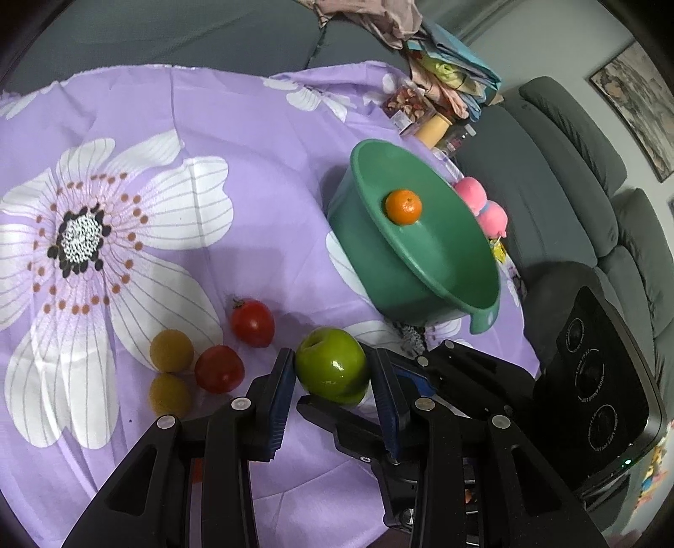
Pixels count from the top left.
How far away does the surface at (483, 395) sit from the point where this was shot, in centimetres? The camera is 12.0 centimetres from the surface at (483, 395).
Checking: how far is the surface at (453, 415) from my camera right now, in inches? The camera is 2.8 inches from the surface at (453, 415).
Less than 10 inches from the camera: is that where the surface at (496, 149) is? No
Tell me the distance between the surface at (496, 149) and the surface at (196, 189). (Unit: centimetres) Around 84.0 centimetres, point to point.
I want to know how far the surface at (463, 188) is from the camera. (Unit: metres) It's about 0.530 metres away.
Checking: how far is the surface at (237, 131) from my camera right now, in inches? It's roughly 9.6 inches from the lens.
